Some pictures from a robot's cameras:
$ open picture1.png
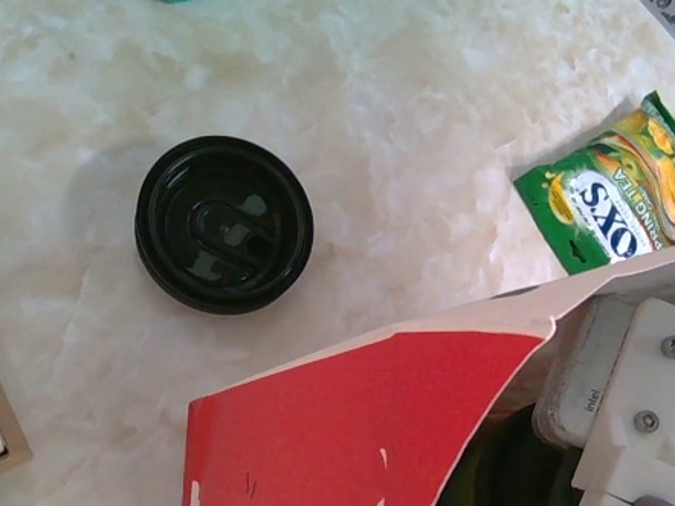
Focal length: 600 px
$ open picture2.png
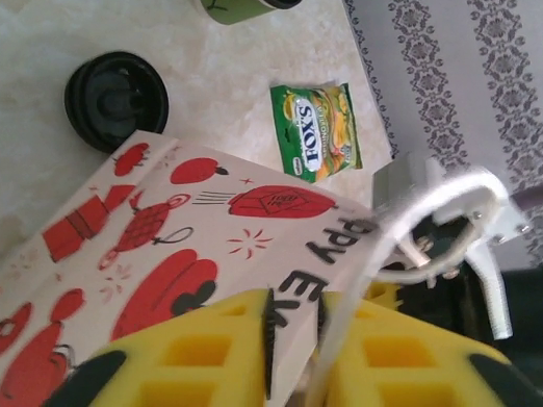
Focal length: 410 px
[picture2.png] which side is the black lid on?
left
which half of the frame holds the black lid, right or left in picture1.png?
left
